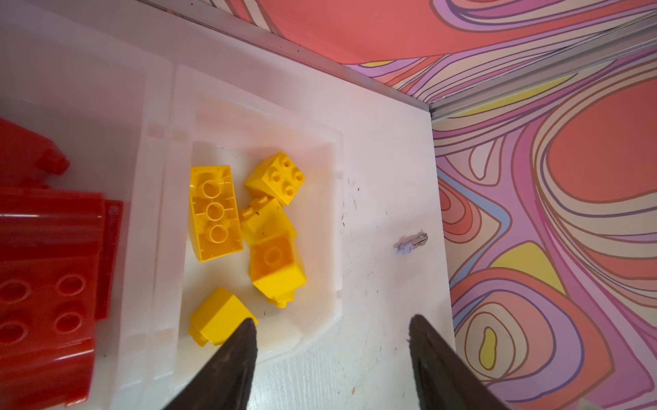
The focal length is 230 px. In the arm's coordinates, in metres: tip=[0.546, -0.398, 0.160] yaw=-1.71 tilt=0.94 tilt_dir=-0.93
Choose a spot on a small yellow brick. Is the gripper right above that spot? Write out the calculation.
Small yellow brick: at (218, 316)
Going straight down, the gripper lands at: (225, 287)
Error right in the image ≈ -0.008 m
Error up in the image ≈ -0.016 m
Image right, in the arm's axes = (cos(yaw), sin(yaw)) = (cos(-1.71), sin(-1.71)) = (-0.139, -0.990)
Image up, in the arm's axes = (-sin(yaw), cos(yaw)) = (0.990, -0.139)
Move = error right · image right + error up · image up = -0.008 · (-0.139, -0.990) + (-0.016) · (0.990, -0.139) = (-0.015, 0.010) m
New position = tip + move = (0.546, -0.398) + (-0.015, 0.010) = (0.531, -0.388) m
Length of the move = √((-0.015)² + 0.010²) = 0.018 m
Lined up (within 0.02 m)? 0.018 < 0.02, so yes
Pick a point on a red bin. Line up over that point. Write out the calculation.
Red bin: at (147, 212)
Going straight down, the gripper lands at: (225, 287)
Error right in the image ≈ -0.057 m
Error up in the image ≈ 0.047 m
Image right, in the arm's axes = (cos(yaw), sin(yaw)) = (cos(-1.71), sin(-1.71)) = (-0.139, -0.990)
Image up, in the arm's axes = (-sin(yaw), cos(yaw)) = (0.990, -0.139)
Move = error right · image right + error up · image up = -0.057 · (-0.139, -0.990) + 0.047 · (0.990, -0.139) = (0.054, 0.050) m
New position = tip + move = (0.546, -0.398) + (0.054, 0.050) = (0.600, -0.348) m
Length of the move = √(0.054² + 0.050²) = 0.074 m
Already lined up (within 0.02 m)? 0.074 ≥ 0.02, so no
